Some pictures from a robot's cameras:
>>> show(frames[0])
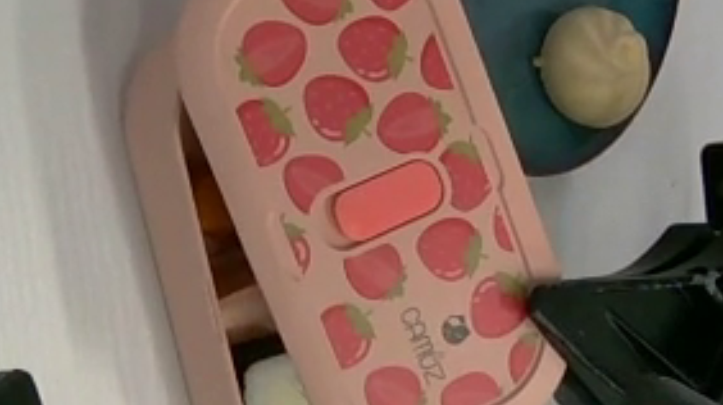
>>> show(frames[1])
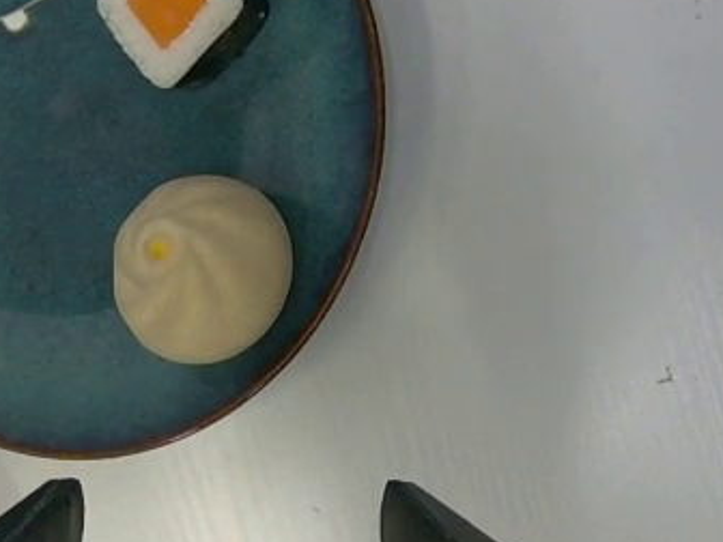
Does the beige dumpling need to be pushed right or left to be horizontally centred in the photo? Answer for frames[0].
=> left
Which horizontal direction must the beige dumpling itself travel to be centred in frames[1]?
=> right
